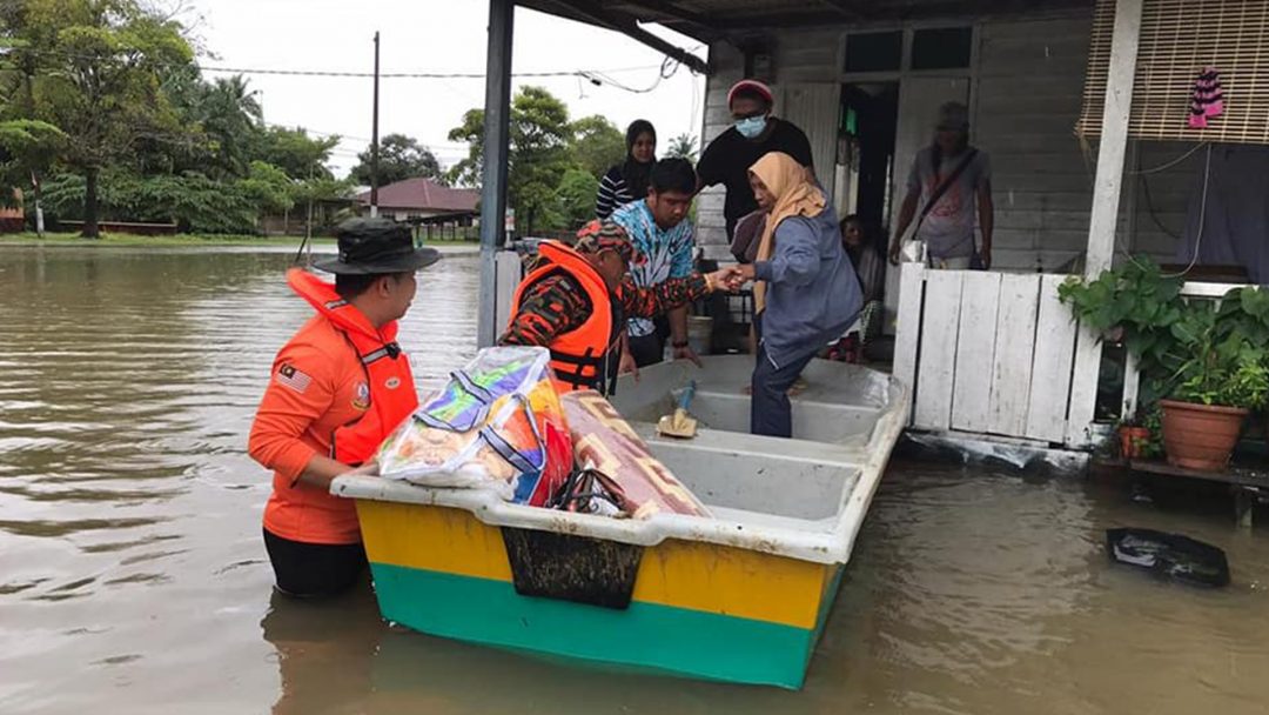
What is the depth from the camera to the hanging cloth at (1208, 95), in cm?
469.1
